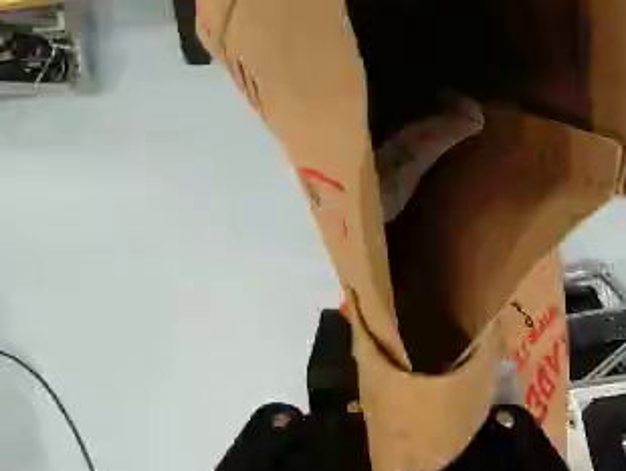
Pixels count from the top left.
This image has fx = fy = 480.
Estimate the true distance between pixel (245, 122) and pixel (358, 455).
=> 127 centimeters
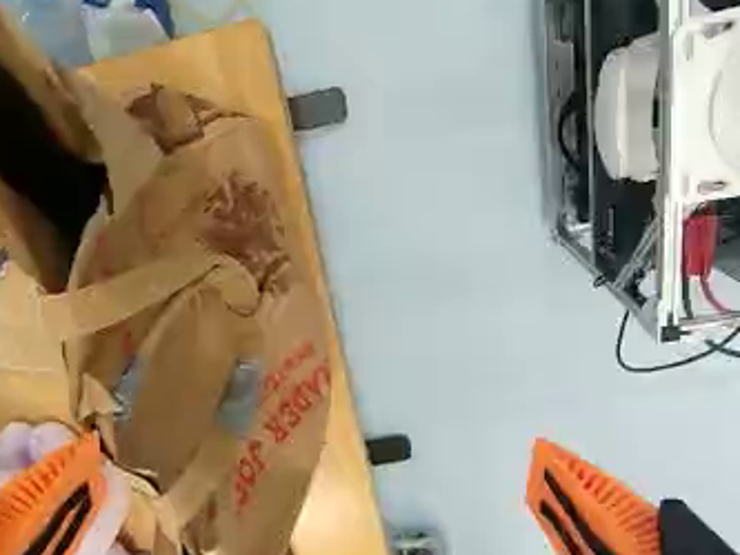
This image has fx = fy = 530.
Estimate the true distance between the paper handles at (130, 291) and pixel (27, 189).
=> 7 centimeters
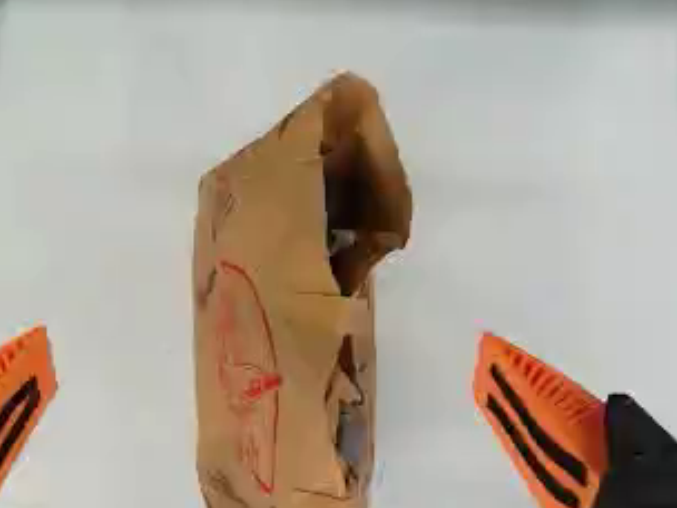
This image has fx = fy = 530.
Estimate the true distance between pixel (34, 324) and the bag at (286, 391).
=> 41 centimeters
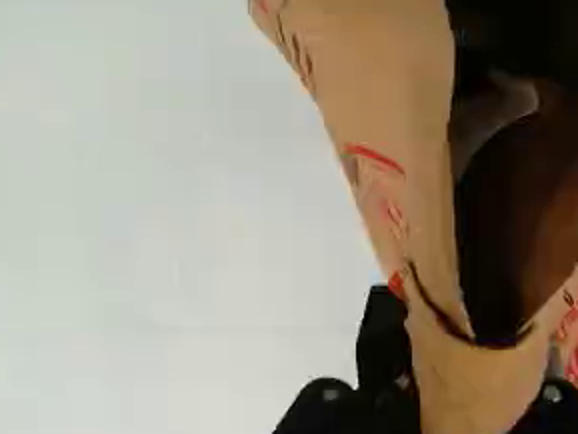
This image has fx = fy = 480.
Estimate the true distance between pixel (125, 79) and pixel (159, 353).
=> 39 centimeters
